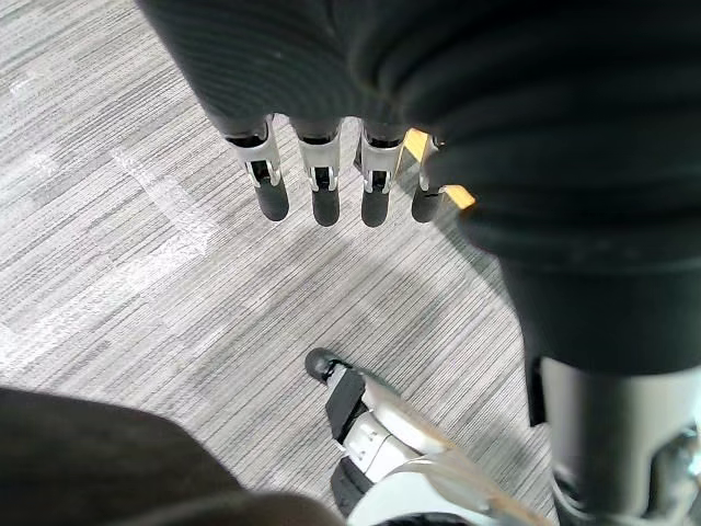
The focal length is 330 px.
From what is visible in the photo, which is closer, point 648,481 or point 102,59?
point 648,481

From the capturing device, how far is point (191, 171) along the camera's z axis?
2.004 feet

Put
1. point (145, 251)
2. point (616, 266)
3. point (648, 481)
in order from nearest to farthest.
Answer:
1. point (616, 266)
2. point (648, 481)
3. point (145, 251)

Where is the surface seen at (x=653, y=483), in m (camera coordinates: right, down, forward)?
(0.078, 0.056, 0.087)

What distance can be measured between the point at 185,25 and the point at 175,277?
58.2 cm

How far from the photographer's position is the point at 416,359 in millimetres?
591

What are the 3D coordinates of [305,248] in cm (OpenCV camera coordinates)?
(-10.3, -4.7, 60.6)

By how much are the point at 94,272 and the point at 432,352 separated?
0.596 meters

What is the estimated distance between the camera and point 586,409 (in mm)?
72

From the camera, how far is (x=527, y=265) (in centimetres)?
6.3

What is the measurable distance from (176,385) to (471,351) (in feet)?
1.665

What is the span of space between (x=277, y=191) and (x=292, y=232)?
44.8 cm

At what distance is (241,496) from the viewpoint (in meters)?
0.069

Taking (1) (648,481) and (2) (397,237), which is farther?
(2) (397,237)

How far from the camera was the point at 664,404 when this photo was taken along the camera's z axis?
63 millimetres

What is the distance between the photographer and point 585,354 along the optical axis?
6.6cm

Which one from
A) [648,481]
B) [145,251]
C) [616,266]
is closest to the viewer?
[616,266]

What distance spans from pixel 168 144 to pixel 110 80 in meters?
0.181

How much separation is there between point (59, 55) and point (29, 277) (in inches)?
17.61

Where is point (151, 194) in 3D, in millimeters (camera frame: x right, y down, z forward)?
(-378, -143, 597)

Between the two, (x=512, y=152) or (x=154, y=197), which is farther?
(x=154, y=197)

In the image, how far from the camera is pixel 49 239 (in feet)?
1.829

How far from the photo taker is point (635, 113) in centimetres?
4.4
